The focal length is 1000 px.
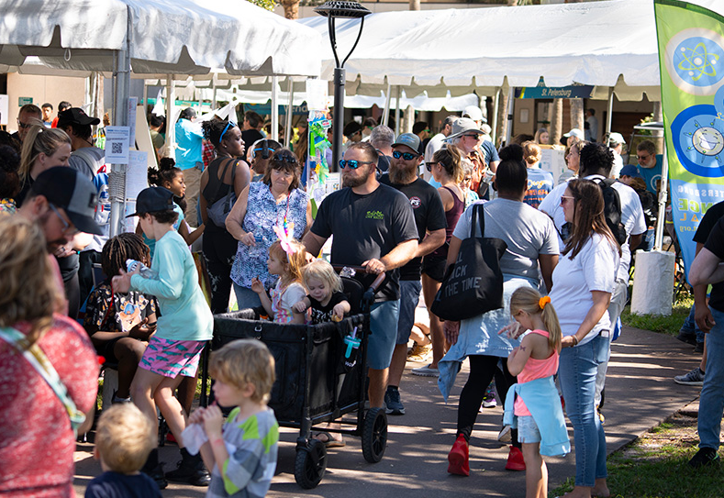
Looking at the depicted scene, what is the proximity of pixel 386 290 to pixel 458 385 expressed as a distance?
232 centimetres

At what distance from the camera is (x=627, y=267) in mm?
6335

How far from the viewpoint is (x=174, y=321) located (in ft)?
17.9

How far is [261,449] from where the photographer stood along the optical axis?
347 cm

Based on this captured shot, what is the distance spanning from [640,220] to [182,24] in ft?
12.8

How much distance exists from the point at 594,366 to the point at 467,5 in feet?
134

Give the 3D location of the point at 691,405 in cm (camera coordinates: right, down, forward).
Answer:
(273, 130, 830)

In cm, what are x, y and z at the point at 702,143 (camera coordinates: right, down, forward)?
(260, -81, 765)

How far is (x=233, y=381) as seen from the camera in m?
3.49

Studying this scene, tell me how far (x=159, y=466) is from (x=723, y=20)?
5.38 meters

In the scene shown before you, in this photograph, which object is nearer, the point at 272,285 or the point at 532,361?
the point at 532,361

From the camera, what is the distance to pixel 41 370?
2620 mm

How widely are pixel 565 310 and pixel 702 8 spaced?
11.4 feet

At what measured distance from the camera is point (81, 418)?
8.98 ft

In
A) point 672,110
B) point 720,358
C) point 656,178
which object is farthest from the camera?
point 656,178

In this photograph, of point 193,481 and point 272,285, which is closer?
point 193,481

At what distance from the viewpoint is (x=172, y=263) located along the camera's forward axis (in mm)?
5333

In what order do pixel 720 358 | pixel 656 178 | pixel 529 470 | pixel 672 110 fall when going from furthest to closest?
pixel 656 178, pixel 672 110, pixel 720 358, pixel 529 470

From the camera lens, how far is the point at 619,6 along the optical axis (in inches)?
669

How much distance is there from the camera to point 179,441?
574 centimetres

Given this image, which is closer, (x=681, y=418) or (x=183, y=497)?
(x=183, y=497)

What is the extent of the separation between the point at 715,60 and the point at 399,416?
3655mm

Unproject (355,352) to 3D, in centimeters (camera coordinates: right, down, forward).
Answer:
(-4, 64, 614)
